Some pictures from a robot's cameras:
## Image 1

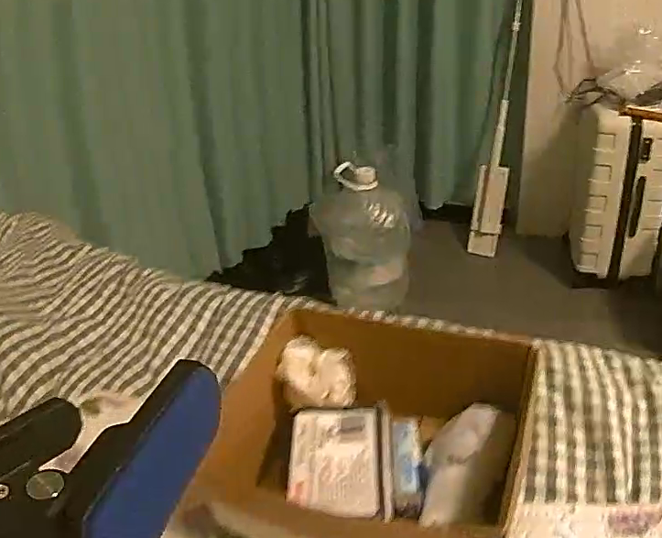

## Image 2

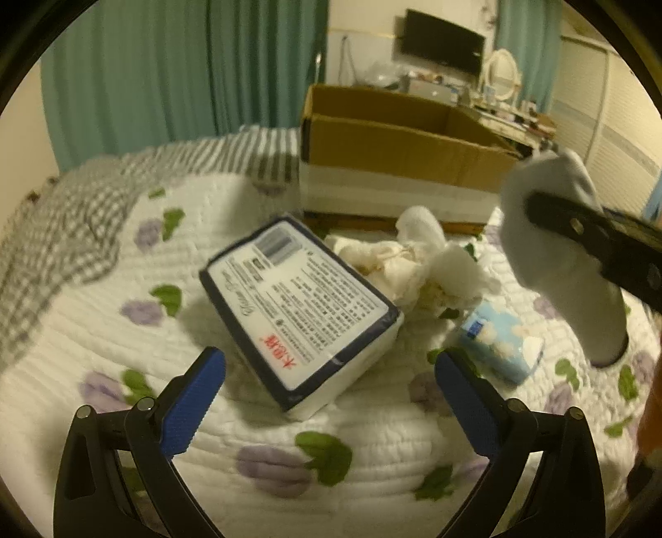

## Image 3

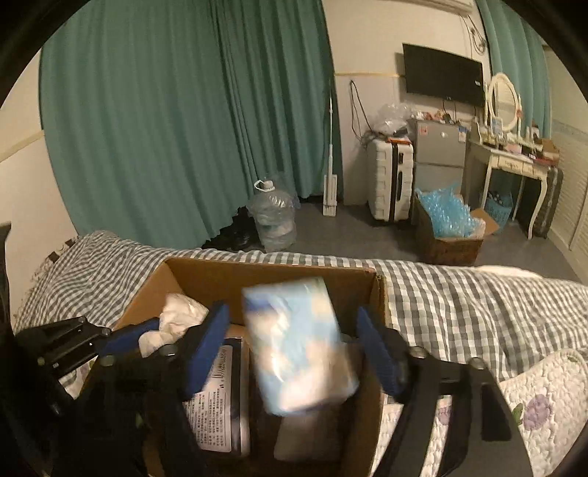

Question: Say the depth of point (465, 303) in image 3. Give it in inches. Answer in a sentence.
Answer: The camera sees point (465, 303) in image 3 at a depth of 9.1in.

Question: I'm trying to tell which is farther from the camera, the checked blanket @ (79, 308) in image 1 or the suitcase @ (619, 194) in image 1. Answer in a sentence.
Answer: Between the checked blanket @ (79, 308) in image 1 and the suitcase @ (619, 194) in image 1, the more distant from the lens is the suitcase.

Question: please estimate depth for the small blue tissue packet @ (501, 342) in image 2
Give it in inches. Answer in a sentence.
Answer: The distance between the camera and the small blue tissue packet @ (501, 342) in image 2 comes out to 6.1in.

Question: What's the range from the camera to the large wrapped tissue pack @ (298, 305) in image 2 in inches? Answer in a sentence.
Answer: The distance between the camera and the large wrapped tissue pack @ (298, 305) in image 2 comes out to 5.2in.

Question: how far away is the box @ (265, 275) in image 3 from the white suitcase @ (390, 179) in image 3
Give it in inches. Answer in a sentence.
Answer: A string stretched from the white suitcase @ (390, 179) in image 3 to the box @ (265, 275) in image 3 would measure 55.7in.

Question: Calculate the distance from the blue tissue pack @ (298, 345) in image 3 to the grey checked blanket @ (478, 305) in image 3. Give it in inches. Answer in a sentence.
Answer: The straight-line distance between the blue tissue pack @ (298, 345) in image 3 and the grey checked blanket @ (478, 305) in image 3 is 10.6in.

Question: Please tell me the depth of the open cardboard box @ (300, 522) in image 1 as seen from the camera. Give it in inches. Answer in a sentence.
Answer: The photo places the open cardboard box @ (300, 522) in image 1 at a depth of 13.6in.

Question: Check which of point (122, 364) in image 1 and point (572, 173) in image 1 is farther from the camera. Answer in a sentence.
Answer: Of point (122, 364) in image 1 and point (572, 173) in image 1, the camera is farther from point (572, 173) in image 1.

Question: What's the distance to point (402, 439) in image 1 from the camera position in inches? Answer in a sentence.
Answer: Looking through the camera, point (402, 439) in image 1 is about 17.0in away.

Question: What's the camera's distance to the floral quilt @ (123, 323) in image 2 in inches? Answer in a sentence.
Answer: The camera is separated from the floral quilt @ (123, 323) in image 2 by 6.3in.

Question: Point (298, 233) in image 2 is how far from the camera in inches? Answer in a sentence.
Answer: Measured from the camera, point (298, 233) in image 2 is 6.6in away.

